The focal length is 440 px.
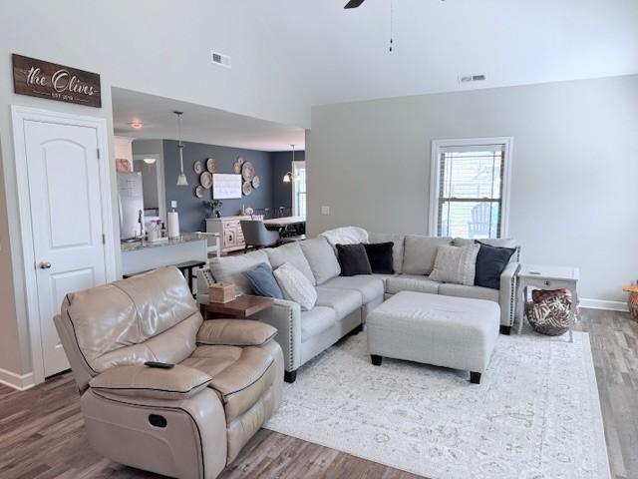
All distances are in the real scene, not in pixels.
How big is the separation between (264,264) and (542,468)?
2398mm

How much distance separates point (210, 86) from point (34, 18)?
1.86m

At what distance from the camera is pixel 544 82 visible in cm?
532

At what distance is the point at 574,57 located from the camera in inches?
191

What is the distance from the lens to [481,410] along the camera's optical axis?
2943 millimetres

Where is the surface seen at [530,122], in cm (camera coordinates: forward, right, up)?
(547, 260, 144)

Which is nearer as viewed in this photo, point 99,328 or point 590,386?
point 99,328

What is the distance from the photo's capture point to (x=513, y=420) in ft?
9.21

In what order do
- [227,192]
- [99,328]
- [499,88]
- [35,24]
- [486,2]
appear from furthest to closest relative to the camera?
[227,192] > [499,88] > [486,2] > [35,24] > [99,328]

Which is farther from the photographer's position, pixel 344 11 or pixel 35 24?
pixel 344 11

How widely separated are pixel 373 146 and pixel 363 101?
66 cm

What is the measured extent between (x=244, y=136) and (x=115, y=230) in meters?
4.74

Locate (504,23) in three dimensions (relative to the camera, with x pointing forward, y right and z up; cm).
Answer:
(462, 193, 224)

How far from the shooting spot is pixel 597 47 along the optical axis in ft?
15.2

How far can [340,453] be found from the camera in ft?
8.17

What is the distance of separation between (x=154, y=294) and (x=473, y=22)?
4.22m

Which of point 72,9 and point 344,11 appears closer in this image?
point 72,9

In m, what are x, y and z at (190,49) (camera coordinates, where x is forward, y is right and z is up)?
(4.47, -1.29, 1.91)

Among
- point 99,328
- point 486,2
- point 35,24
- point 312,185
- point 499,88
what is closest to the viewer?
point 99,328

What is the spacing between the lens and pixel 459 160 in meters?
5.96

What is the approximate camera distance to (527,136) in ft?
18.0

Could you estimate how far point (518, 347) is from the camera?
4.07 m

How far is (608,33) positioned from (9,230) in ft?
18.4
